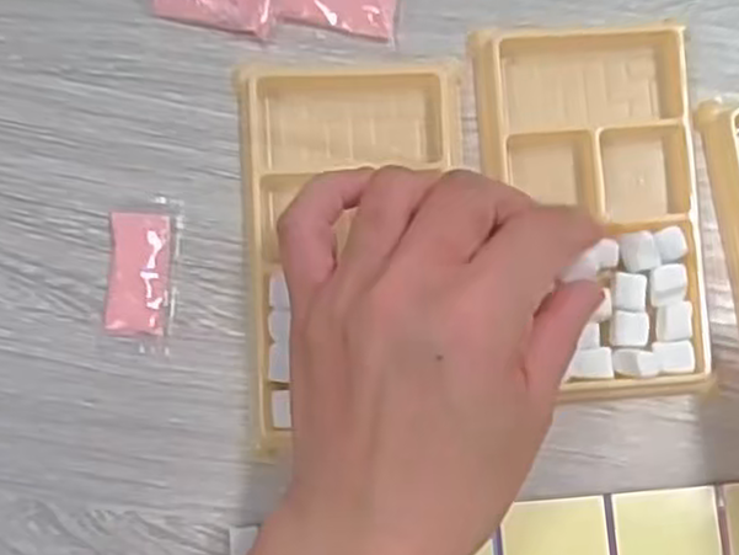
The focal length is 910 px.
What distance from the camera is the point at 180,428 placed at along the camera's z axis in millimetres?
320

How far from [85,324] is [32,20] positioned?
11.2 centimetres

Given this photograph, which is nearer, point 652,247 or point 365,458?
point 365,458

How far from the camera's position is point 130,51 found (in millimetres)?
343

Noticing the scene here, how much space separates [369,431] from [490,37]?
157 mm

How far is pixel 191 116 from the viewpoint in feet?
1.112

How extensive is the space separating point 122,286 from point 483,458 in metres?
0.152

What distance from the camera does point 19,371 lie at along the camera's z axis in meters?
0.326

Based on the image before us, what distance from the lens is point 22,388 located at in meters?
0.324

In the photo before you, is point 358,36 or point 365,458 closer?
point 365,458

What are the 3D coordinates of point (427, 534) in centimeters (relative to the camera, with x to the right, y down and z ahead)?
(1.6, 7.0, 24.2)

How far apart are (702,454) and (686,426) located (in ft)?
0.038

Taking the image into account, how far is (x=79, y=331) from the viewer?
32.8 centimetres

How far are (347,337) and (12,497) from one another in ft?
0.478

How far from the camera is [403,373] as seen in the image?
239 millimetres

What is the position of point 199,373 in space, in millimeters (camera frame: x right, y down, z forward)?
(-58, 34, 322)

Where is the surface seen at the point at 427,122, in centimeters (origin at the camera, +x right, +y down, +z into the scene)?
(2.2, -5.5, 33.3)

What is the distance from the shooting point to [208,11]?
34.0 cm

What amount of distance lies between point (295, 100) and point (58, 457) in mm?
149

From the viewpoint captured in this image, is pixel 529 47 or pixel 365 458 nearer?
pixel 365 458

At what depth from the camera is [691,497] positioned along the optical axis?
1.002ft
